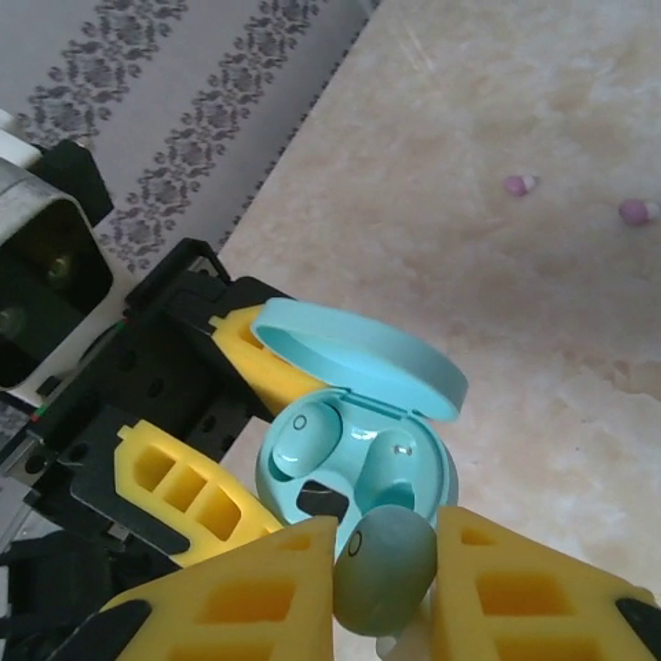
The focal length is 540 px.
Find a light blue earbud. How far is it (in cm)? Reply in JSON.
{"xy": [386, 568], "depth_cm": 8.0}
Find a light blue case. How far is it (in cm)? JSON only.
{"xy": [355, 437], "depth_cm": 14.4}
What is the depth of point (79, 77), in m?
0.576
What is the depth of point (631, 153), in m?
0.429
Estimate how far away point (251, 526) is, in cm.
13.9
